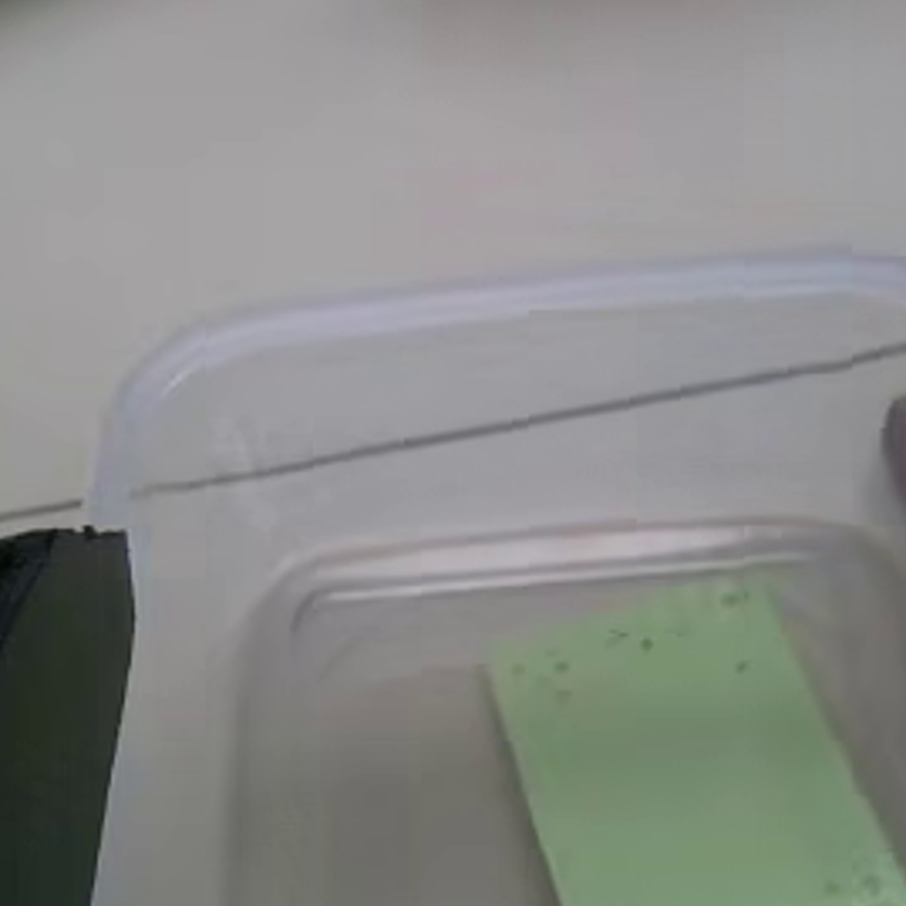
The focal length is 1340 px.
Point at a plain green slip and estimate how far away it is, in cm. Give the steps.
Position in the image: (708, 799)
Opposite edges: (543, 852), (843, 749)
Span in pixels = √((843 − 543)² + (852 − 749)²) = 317 px
True span ≈ 4.9 cm
Distance = focal length × true span ÷ span in pixels = 1340 × 4.9 ÷ 317 = 20.7 cm
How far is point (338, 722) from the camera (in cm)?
22.0
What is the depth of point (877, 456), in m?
0.232
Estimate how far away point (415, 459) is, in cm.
24.4
